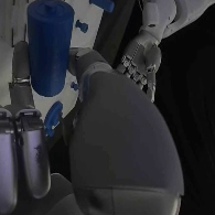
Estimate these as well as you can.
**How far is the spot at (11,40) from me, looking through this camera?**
~11.9 centimetres

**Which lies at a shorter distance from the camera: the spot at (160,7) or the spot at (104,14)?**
The spot at (104,14)

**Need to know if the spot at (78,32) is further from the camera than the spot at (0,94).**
Yep

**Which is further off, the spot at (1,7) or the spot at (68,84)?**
The spot at (68,84)

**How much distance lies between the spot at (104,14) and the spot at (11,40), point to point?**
~28.6 centimetres

